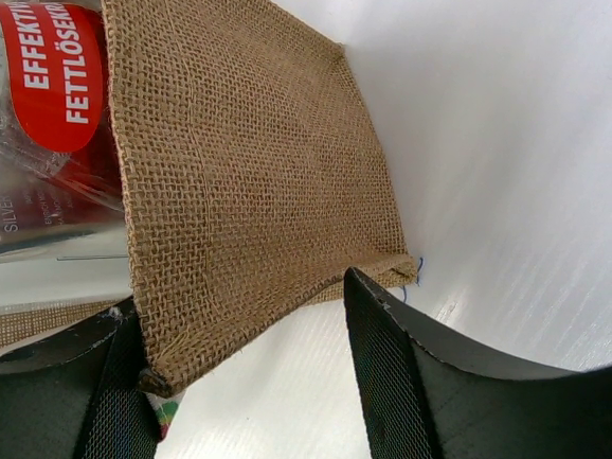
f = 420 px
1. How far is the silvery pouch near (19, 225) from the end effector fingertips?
7.7 centimetres
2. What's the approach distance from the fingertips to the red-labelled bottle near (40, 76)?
1.4 centimetres
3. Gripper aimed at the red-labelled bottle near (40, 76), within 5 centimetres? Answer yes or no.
No
